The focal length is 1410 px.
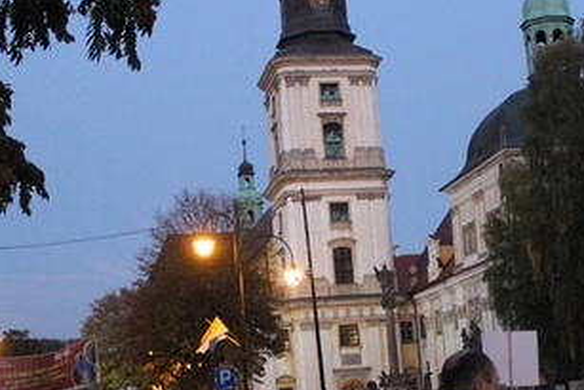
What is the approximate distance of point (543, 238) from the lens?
41.4 metres

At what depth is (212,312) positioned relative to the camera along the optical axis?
190 feet

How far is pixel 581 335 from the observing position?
133 ft

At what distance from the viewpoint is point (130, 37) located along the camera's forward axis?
11.5 m

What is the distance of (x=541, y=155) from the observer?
41270 mm

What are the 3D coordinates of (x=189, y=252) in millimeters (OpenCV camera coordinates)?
(-4194, 2336, 57399)

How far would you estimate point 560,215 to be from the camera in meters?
39.2

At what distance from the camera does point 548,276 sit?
42613mm

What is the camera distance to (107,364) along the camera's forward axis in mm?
78179

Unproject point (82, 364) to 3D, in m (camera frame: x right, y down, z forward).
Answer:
(-4.80, 3.89, 32.20)

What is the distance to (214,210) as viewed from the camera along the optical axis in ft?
207

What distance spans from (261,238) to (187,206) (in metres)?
12.7

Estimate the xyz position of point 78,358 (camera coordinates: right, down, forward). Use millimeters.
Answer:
(-4831, 3712, 31829)
